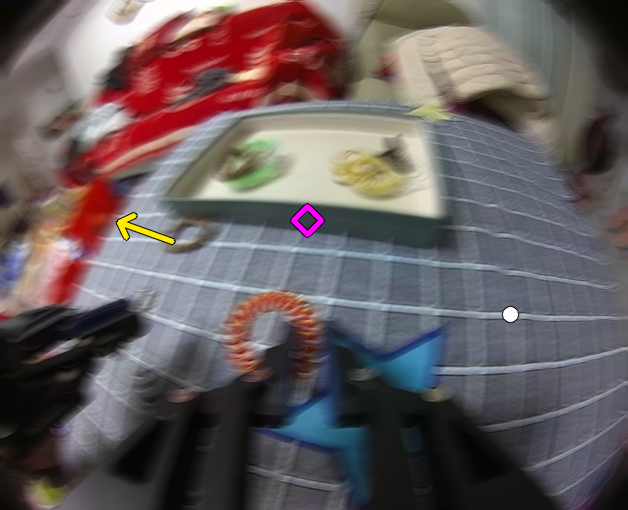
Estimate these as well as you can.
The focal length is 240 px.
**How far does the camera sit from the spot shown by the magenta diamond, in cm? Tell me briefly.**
Looks like 20.2 cm.

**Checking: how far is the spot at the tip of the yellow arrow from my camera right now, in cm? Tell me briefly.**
Around 29.0 cm.

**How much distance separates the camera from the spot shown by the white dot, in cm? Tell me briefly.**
It's about 13.8 cm away.

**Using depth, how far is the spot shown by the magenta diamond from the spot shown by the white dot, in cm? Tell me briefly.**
They're about 19.1 cm apart.

